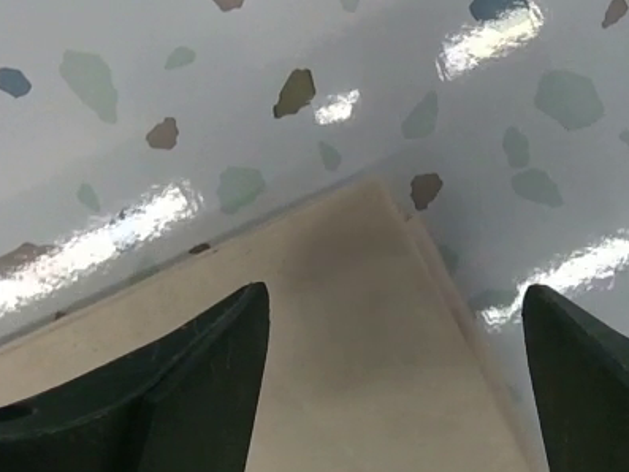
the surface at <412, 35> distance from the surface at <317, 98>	3.1 centimetres.
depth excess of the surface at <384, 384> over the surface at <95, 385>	10.0 centimetres.
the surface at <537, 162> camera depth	16.9 centimetres.
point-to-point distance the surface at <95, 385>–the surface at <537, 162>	12.8 centimetres.
